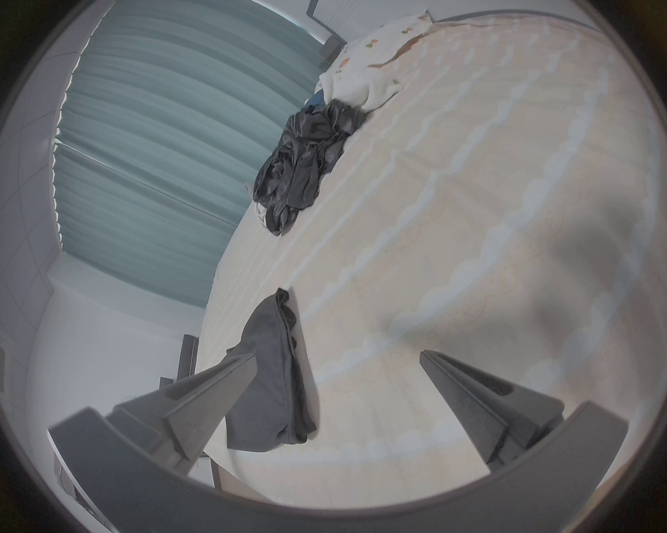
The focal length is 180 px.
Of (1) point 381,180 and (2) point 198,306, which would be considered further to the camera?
(2) point 198,306

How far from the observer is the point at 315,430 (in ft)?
0.456

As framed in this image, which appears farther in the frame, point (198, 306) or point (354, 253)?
point (198, 306)

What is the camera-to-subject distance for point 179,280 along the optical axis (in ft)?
6.195

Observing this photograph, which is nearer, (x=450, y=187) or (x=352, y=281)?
(x=450, y=187)

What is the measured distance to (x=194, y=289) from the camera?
6.780 ft

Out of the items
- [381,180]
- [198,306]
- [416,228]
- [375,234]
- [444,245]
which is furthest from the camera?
[198,306]

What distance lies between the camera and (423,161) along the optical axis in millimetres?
158

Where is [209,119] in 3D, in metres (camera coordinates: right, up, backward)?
(-0.931, 1.109, -0.940)

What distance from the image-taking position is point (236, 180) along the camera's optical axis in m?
1.355

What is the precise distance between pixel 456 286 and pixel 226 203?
72.36 inches

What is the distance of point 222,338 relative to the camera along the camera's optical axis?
529 millimetres

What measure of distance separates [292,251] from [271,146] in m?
1.387

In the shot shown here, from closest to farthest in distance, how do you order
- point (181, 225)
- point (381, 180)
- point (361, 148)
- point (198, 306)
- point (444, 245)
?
point (444, 245)
point (381, 180)
point (361, 148)
point (181, 225)
point (198, 306)

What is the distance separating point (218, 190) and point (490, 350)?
1849 millimetres

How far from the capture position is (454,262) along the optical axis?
0.365 ft

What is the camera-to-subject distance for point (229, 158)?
3.970ft

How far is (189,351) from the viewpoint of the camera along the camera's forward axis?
1.908 meters

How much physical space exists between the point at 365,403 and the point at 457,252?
133 mm

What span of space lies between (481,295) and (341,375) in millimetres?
129

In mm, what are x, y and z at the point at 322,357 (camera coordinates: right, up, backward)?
(-11, -93, -172)

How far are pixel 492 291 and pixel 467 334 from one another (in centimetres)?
3.0

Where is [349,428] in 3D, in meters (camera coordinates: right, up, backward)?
(0.013, -0.135, -0.119)
